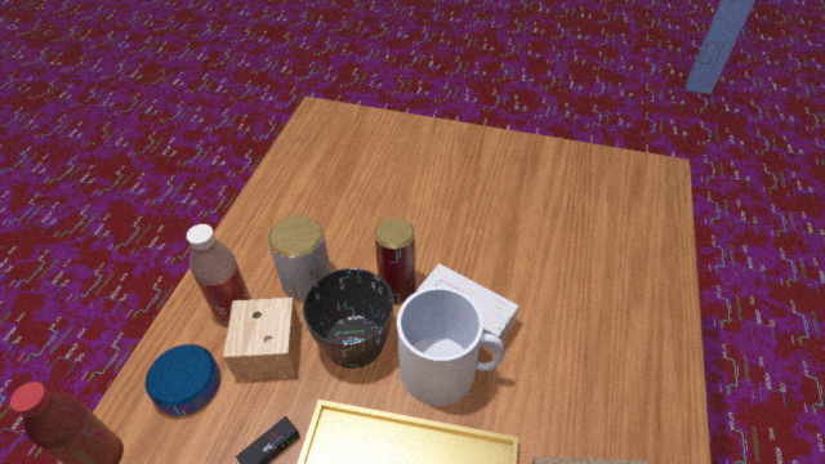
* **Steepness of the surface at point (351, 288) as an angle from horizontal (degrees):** 81
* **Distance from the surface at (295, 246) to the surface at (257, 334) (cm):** 12.1
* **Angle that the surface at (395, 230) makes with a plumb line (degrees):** 90
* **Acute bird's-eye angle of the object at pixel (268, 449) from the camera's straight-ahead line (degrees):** 47
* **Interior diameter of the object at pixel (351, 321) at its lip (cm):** 10.9
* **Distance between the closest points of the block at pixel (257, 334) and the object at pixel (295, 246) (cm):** 3.4
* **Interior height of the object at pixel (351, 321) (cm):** 8.9
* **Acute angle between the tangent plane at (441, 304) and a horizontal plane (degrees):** 90
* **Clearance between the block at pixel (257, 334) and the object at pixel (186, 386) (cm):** 1.8
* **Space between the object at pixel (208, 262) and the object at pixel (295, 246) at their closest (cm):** 4.6
